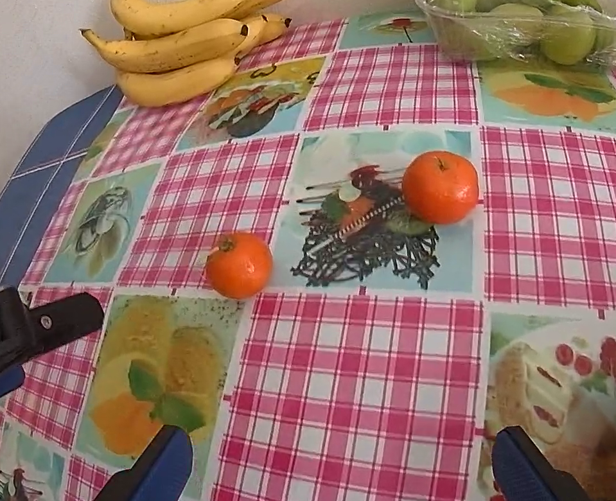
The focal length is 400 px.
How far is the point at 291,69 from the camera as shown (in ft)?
1.143

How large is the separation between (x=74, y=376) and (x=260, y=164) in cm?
20.7

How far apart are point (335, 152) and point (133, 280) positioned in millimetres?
168

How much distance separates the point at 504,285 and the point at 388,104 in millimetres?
160

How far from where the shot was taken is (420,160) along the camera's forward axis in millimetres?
192

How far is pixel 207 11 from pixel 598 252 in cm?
38.1

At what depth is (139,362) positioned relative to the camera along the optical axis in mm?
229

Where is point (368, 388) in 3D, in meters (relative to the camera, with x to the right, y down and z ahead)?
(0.028, 0.064, 0.174)

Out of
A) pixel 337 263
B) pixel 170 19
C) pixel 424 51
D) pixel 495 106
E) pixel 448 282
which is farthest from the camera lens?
pixel 170 19

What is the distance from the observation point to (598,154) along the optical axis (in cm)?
19.6

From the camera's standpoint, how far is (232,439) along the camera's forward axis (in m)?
0.183

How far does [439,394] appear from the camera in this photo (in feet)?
0.528

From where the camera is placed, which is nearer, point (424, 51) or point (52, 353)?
point (52, 353)

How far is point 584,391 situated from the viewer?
137mm

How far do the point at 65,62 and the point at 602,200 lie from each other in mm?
700

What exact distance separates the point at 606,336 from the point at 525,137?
0.446 ft

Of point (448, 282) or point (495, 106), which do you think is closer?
point (448, 282)

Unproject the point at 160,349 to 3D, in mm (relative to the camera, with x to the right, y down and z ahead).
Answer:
(-93, 58, 227)

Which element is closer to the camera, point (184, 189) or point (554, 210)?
point (554, 210)

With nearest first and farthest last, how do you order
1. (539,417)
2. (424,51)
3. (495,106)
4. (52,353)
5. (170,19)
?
1. (539,417)
2. (495,106)
3. (52,353)
4. (424,51)
5. (170,19)

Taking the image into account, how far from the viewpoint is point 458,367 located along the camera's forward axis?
0.164 metres

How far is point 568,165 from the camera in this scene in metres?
0.199

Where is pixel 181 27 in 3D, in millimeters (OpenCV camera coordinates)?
(-128, -229, 338)
